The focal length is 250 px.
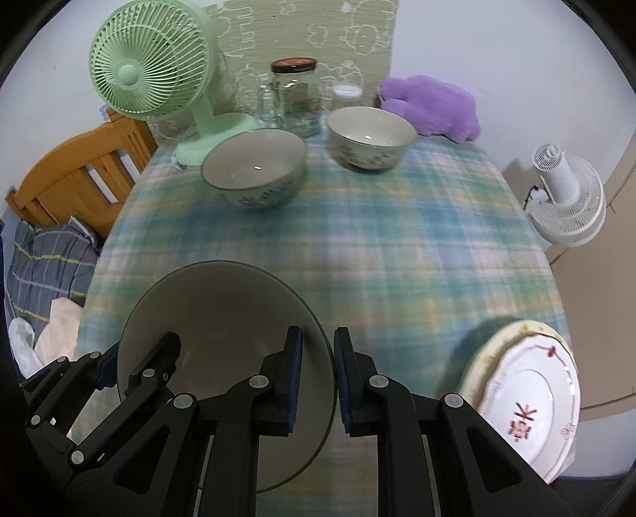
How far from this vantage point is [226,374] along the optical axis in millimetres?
142

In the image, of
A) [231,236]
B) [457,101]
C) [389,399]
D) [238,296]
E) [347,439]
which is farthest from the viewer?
[457,101]

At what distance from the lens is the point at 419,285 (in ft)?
0.809

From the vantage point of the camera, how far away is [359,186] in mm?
318

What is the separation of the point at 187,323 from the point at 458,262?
11.19 inches

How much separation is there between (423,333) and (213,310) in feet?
0.632

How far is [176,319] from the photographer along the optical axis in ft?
0.429

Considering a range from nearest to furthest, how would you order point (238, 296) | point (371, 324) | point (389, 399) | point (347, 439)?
1. point (389, 399)
2. point (238, 296)
3. point (347, 439)
4. point (371, 324)

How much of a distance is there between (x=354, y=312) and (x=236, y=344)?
0.415 feet

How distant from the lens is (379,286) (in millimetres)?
247

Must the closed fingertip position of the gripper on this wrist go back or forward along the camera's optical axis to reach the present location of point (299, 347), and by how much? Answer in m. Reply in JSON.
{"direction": "back", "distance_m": 0.029}

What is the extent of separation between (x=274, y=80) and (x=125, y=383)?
0.411 meters

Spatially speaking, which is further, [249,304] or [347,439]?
[347,439]

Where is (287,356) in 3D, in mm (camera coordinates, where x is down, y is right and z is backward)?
(32, -11, -90)

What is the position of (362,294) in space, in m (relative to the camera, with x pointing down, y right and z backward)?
(0.022, 0.046, -0.244)

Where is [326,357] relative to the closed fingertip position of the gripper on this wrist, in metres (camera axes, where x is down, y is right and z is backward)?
(0.002, 0.004, 0.023)

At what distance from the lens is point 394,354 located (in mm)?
214

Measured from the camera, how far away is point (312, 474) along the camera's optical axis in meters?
0.162

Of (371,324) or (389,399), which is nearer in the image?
(389,399)

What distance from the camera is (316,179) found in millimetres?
325

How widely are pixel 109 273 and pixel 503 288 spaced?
53.1cm

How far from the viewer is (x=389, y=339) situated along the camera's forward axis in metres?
0.221

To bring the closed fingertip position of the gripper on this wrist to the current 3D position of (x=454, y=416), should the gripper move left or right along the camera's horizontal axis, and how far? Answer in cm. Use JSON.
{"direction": "right", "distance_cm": 4.0}

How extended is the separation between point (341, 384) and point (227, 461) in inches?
1.96

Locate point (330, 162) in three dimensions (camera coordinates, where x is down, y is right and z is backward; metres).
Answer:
(-0.166, 0.022, -0.344)

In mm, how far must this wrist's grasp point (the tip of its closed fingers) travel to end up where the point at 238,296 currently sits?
51

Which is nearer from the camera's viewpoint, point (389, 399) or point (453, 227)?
point (389, 399)
